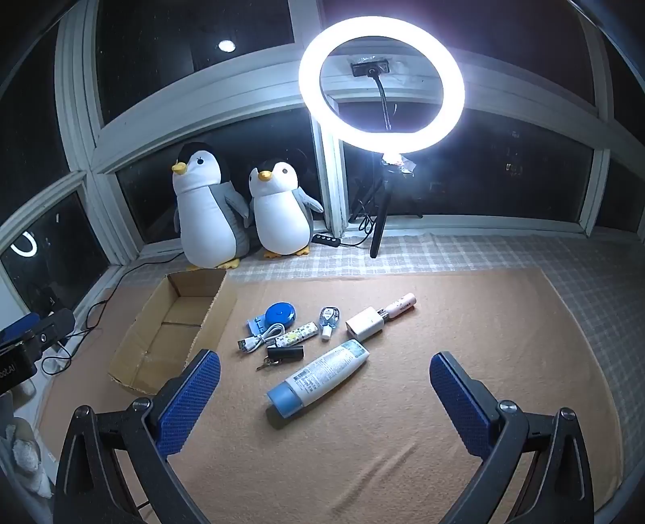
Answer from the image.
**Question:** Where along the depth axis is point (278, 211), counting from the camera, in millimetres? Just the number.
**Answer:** 488

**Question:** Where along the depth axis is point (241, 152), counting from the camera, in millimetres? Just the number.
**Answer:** 520

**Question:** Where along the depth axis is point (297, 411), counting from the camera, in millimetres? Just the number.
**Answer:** 286

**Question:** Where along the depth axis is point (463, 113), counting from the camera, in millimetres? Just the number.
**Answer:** 409

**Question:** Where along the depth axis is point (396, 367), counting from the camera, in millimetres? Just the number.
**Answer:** 317

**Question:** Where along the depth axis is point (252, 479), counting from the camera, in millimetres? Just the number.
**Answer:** 215

